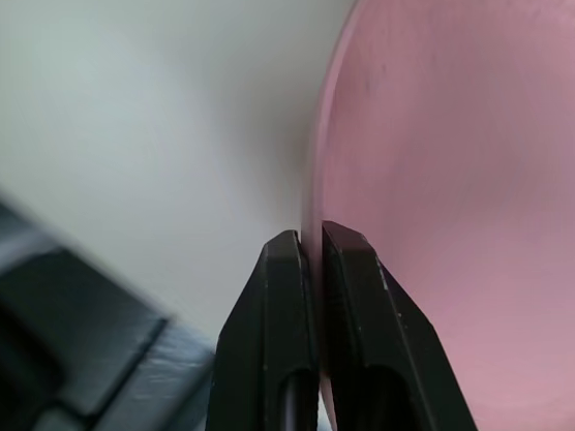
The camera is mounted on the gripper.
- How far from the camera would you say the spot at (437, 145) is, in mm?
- It's roughly 125 millimetres from the lens.
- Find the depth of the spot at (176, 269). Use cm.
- The camera is 16.7 centimetres from the spot at (176, 269).
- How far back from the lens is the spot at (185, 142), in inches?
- 6.5 inches.
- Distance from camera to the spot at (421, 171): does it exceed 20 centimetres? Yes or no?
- No
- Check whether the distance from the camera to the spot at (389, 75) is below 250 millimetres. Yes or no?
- Yes
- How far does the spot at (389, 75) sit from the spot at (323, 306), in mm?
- ~71 millimetres
